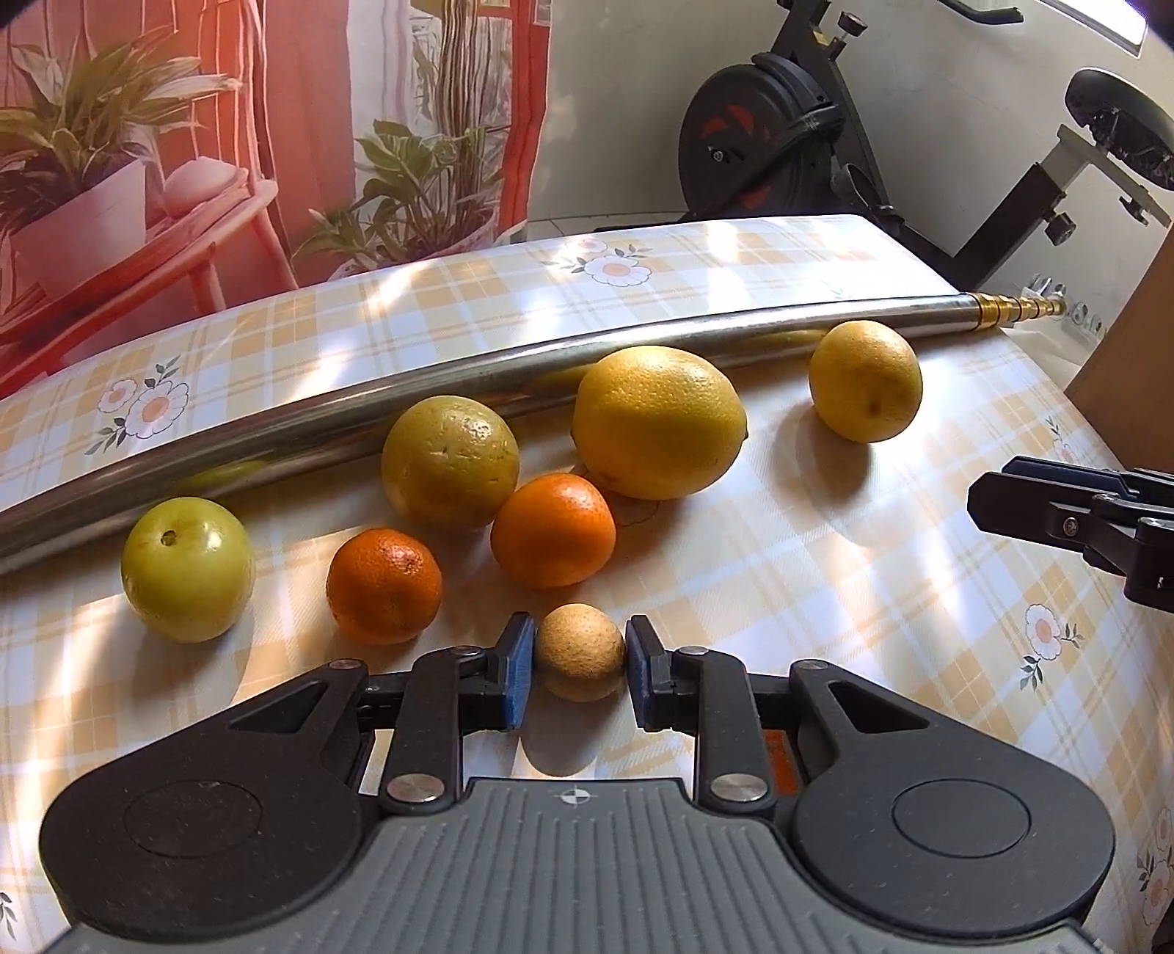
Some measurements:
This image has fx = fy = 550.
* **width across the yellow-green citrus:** 1.7 inches
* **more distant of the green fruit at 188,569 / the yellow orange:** The yellow orange
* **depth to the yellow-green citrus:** 6.3 inches
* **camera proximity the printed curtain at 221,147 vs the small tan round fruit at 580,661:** The small tan round fruit
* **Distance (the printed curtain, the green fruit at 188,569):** 19.0 inches
